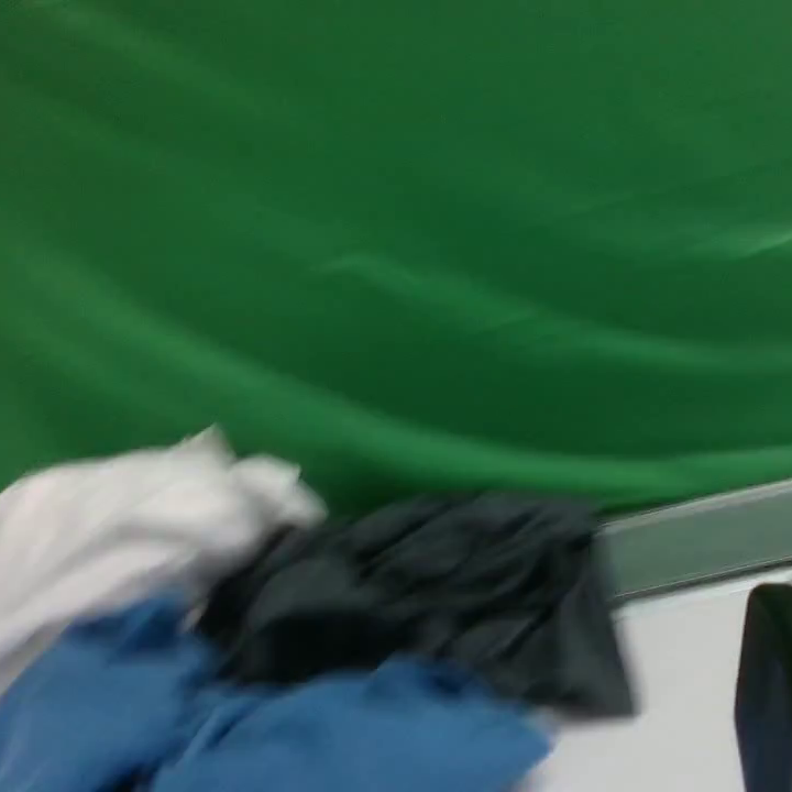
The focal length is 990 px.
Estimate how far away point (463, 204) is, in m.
0.64
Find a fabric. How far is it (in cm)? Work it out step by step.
Location: (454, 579)
Opposite edges: (234, 573), (608, 610)
Apparent size = sqrt((608 - 234)**2 + (610 - 573)**2) = 376 px
True size ~ 21.9 cm
Distance = focal length * true size / apparent size = 990 * 21.9 / 376 = 57.7 cm
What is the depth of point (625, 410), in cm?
67.8
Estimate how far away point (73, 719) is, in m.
0.45
